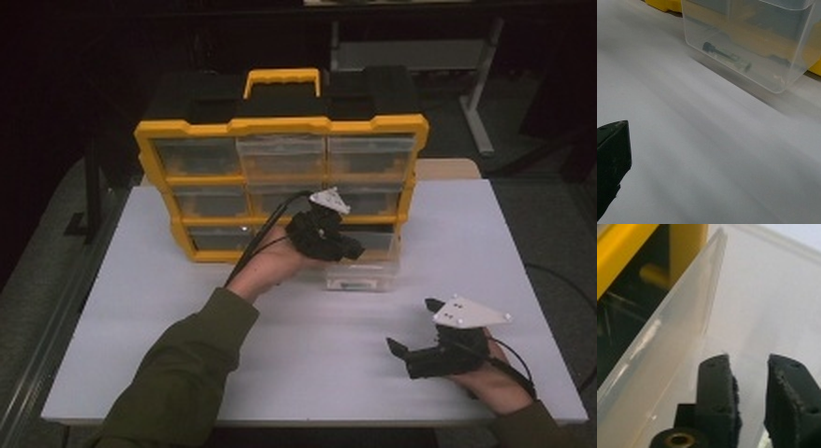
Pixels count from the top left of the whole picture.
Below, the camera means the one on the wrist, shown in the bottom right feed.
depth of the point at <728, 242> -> around 15.2 centimeters
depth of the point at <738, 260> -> around 15.8 centimeters
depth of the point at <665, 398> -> around 20.1 centimeters
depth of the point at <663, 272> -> around 19.4 centimeters
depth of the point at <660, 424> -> around 19.3 centimeters
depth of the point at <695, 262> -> around 13.5 centimeters
